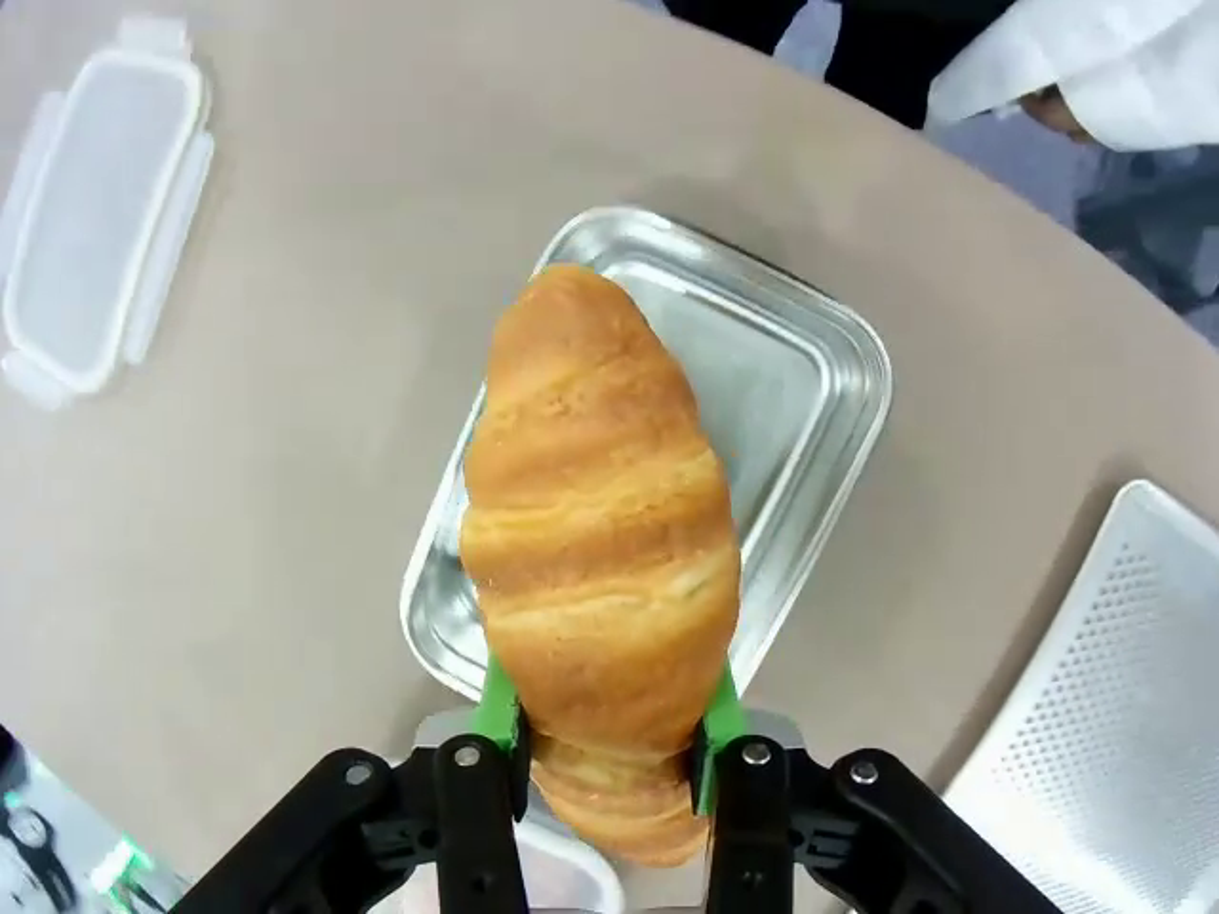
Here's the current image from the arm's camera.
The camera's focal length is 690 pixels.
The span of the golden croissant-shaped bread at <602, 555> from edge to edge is 4.9 cm.
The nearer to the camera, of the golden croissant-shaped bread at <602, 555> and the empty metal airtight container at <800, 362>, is the golden croissant-shaped bread.
